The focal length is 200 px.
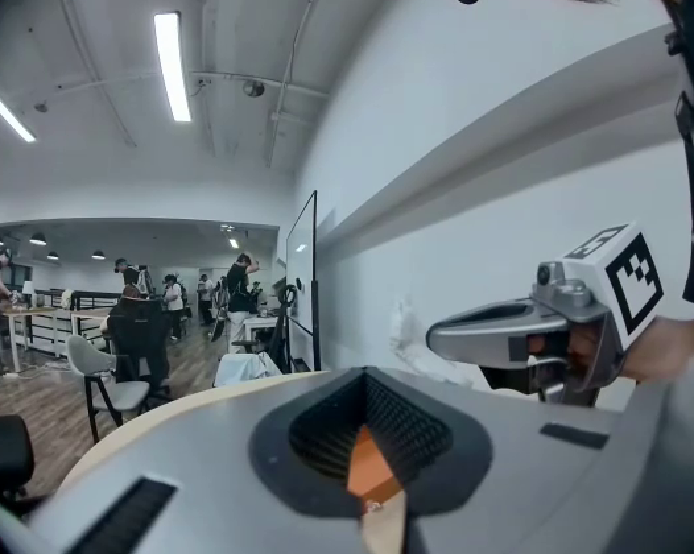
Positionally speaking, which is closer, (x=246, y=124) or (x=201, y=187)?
(x=246, y=124)

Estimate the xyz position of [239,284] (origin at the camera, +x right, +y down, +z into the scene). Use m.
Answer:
(-1.344, 0.095, 2.350)

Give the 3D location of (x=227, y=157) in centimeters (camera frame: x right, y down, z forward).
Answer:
(-195.7, -190.8, 268.8)

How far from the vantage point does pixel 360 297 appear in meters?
1.256

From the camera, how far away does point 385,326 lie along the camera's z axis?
1.007 meters

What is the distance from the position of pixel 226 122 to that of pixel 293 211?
160.3 centimetres

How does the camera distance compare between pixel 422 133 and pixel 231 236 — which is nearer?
pixel 422 133

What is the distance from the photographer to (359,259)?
1.279 m

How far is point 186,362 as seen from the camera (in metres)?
2.597

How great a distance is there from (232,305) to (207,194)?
5.744 feet

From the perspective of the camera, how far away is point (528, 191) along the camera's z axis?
390 millimetres

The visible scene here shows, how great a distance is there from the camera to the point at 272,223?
2.935 meters

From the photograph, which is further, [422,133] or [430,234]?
[430,234]

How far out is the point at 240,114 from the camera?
6.289ft

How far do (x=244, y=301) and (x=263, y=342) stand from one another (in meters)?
0.717

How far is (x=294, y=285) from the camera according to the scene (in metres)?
1.671

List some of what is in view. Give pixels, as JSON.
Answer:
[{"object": "orange box", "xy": [368, 463]}]

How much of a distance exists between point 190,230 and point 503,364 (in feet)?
19.740
